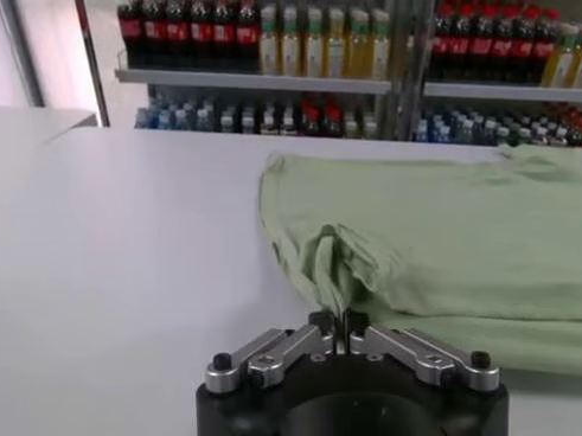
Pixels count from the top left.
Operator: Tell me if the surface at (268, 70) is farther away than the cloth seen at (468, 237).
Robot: yes
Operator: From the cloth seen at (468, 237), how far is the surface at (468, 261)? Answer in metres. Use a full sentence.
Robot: The surface at (468, 261) lies at a distance from the cloth seen at (468, 237) of about 0.043 m.
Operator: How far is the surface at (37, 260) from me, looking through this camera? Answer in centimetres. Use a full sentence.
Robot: The surface at (37, 260) sits 30.9 cm from the camera.
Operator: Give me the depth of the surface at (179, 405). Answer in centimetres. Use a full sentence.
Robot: The z-distance from the camera to the surface at (179, 405) is 20.7 cm.
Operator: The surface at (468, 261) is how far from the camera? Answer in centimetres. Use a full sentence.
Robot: The surface at (468, 261) is at a depth of 31.2 cm.
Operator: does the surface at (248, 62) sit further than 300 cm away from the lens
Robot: no
